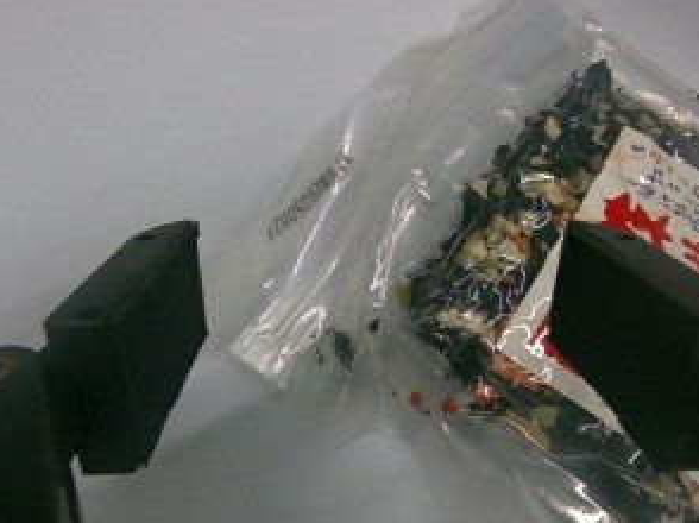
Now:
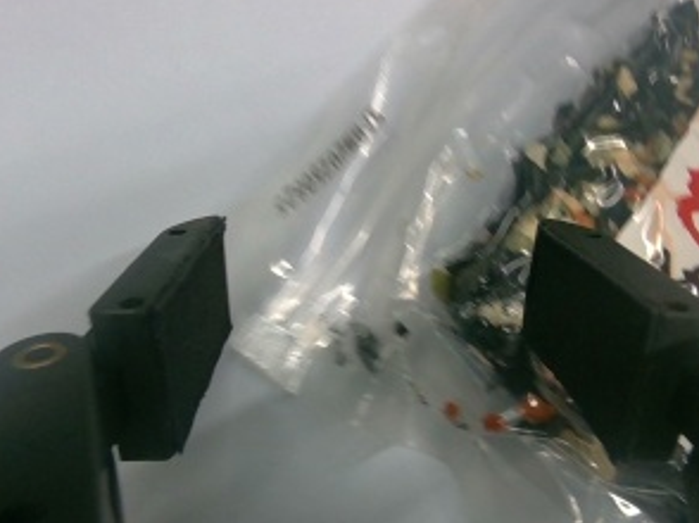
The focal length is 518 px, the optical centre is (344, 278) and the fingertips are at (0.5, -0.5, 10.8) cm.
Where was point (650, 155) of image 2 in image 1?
[573, 188]
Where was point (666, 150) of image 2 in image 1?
[586, 184]
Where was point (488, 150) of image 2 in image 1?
[440, 184]
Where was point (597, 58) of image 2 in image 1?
[529, 108]
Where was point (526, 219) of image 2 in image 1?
[473, 241]
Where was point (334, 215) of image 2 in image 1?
[310, 241]
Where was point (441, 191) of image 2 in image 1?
[401, 218]
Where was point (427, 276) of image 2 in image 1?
[393, 287]
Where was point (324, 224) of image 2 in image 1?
[304, 248]
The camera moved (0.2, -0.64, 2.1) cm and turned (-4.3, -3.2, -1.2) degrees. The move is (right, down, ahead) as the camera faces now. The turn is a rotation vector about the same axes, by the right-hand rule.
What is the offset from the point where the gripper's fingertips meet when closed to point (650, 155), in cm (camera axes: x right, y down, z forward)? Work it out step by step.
In image 1: (573, 188)
Lens distortion: small
Without the rotation = (573, 188) rotated by (4.3, 3.2, 1.2) degrees = (615, 150)
Shift in x = 615 - 650 = -35 px
Pixels from centre = 615 - 344 = 271 px
Depth = (focal length * move right - pixels from centre * move ahead) / shift = (518 * 0.2 - 271 * 2.1) / (-35) = (103.6 - 569.1) / (-35) = -465.5 / (-35) = 13.3 cm
Right of the camera = (x - centre x) * depth / focal length = (650 - 344) * 13.3 / 518 = 7.9 cm
Down from the camera = (y - centre y) * depth / focal length = (155 - 278) * 13.3 / 518 = -3.2 cm
From the fingertips = (right, down, depth) - fingertips = (7.9, -3.2, 13.3) - (0.5, -0.5, 10.8) = (7.4, -2.7, 2.5) cm
Between the fingers? no
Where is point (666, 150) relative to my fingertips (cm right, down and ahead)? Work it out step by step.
In image 1: (586, 184)
Lens distortion: small
Without the rotation = (586, 184) rotated by (4.3, 3.2, 1.2) degrees = (629, 146)
Shift in x = 629 - 666 = -37 px
Pixels from centre = 629 - 344 = 285 px
Depth = (focal length * move right - pixels from centre * move ahead) / shift = (518 * 0.2 - 285 * 2.1) / (-37) = (103.6 - 598.5) / (-37) = -494.9 / (-37) = 13.4 cm
Right of the camera = (x - centre x) * depth / focal length = (666 - 344) * 13.4 / 518 = 8.3 cm
Down from the camera = (y - centre y) * depth / focal length = (150 - 278) * 13.4 / 518 = -3.3 cm
From the fingertips = (right, down, depth) - fingertips = (8.3, -3.3, 13.4) - (0.5, -0.5, 10.8) = (7.8, -2.8, 2.6) cm
Between the fingers? no
